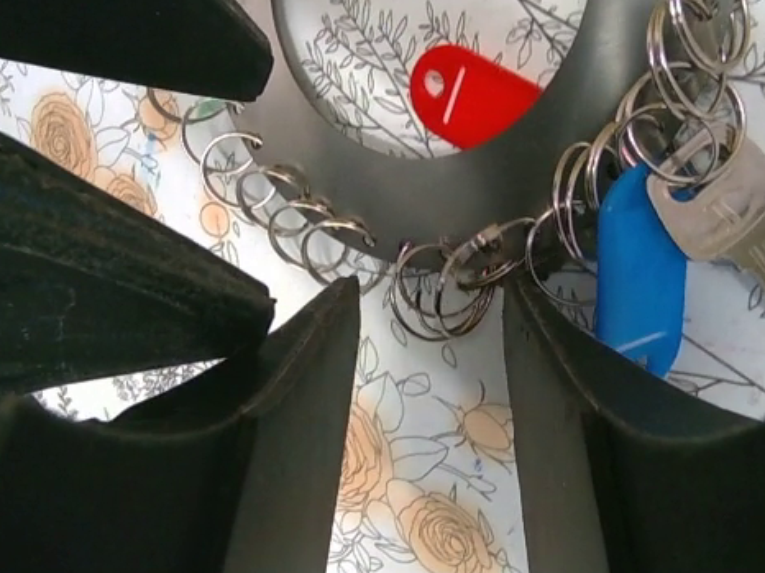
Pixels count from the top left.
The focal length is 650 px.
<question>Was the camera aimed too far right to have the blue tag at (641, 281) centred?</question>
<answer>no</answer>
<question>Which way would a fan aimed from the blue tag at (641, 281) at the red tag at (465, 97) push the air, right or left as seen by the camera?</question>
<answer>left</answer>
